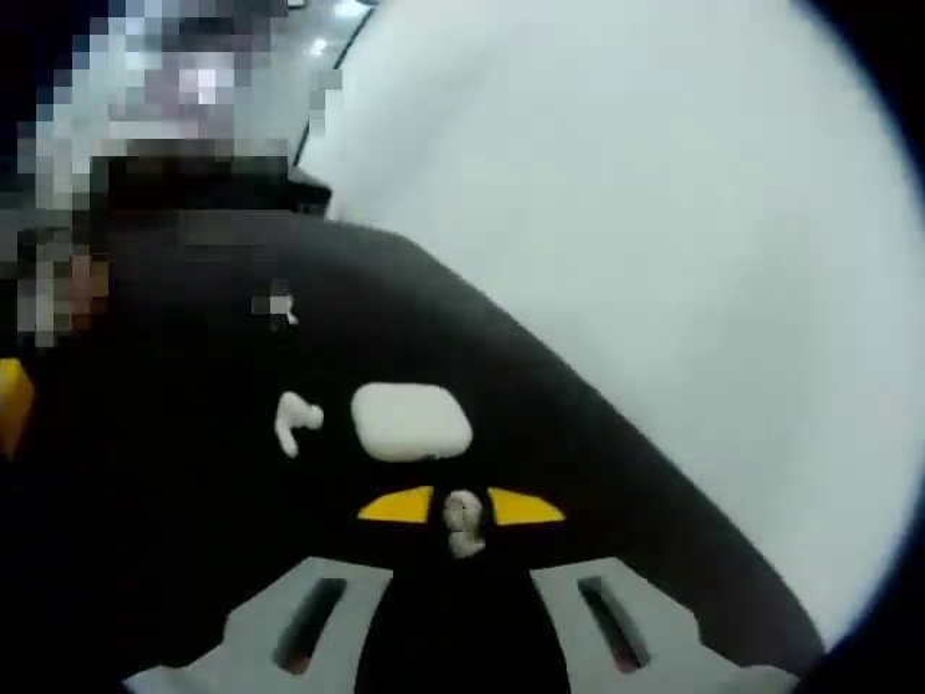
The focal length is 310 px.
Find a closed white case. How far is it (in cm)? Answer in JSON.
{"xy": [411, 421], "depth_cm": 13.9}
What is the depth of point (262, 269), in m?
0.237
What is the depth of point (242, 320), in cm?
16.7
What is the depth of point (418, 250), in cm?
54.8
